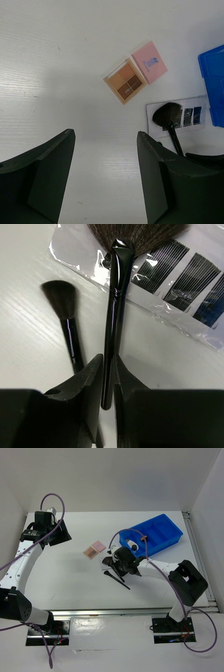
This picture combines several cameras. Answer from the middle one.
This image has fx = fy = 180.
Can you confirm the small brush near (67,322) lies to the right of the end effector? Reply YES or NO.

NO

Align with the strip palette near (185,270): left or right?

right

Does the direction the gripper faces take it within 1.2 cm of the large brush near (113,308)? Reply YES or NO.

NO

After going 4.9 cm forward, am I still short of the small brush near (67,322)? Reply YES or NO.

NO

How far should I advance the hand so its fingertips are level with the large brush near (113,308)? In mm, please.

31 mm

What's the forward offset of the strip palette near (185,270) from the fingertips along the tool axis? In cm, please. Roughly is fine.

5 cm

